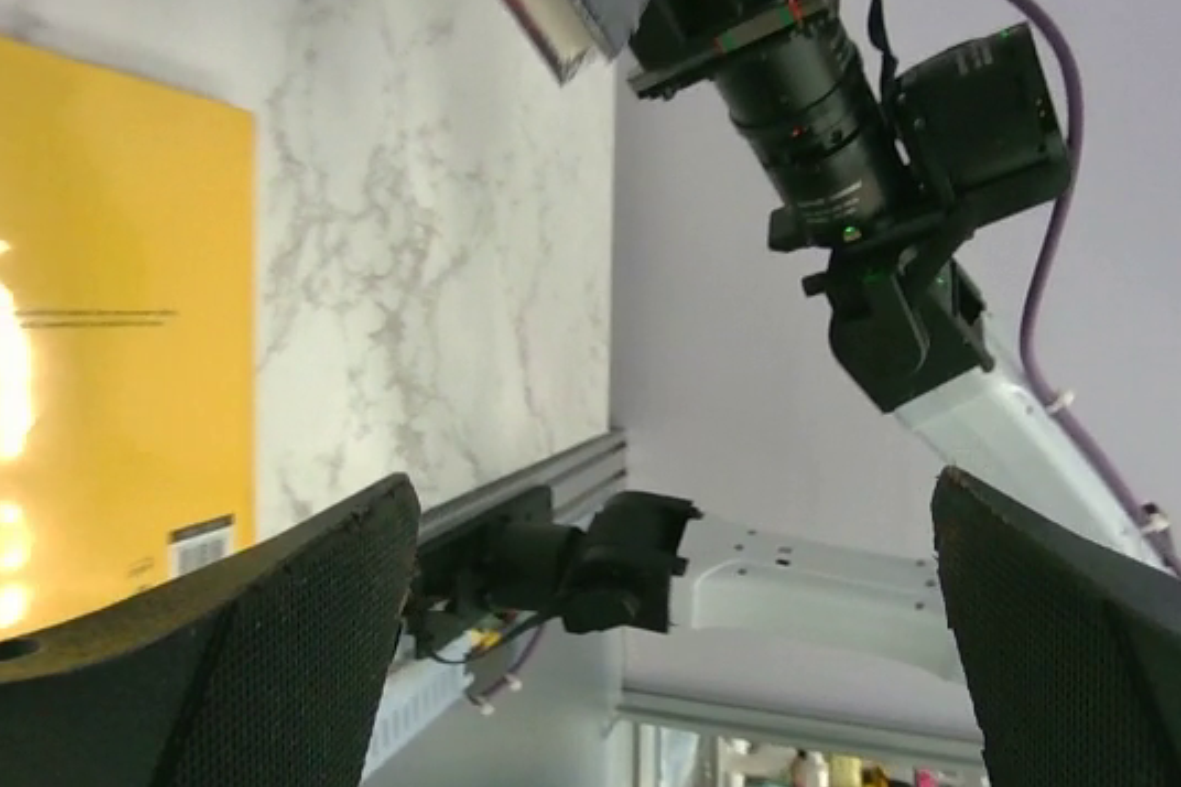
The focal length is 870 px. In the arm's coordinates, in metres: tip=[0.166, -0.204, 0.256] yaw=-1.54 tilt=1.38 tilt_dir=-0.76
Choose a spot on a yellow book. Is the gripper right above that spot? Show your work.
Yellow book: at (104, 181)
Going straight down, the gripper lands: left of the image
Error right in the image ≈ 0.098 m
Error up in the image ≈ 0.072 m
Image right, in the arm's axes = (cos(yaw), sin(yaw)) = (cos(-1.54), sin(-1.54)) = (0.031, -1.000)
Image up, in the arm's axes = (-sin(yaw), cos(yaw)) = (1.000, 0.031)
Move = error right × image right + error up × image up = 0.098 × (0.031, -1.000) + 0.072 × (1.000, 0.031) = (0.075, -0.096) m
New position = tip + move = (0.166, -0.204) + (0.075, -0.096) = (0.241, -0.300) m
Length of the move = √(0.075² + (-0.096)²) = 0.122 m
Lined up (within 0.02 m)? 0.122 ≥ 0.02, so no
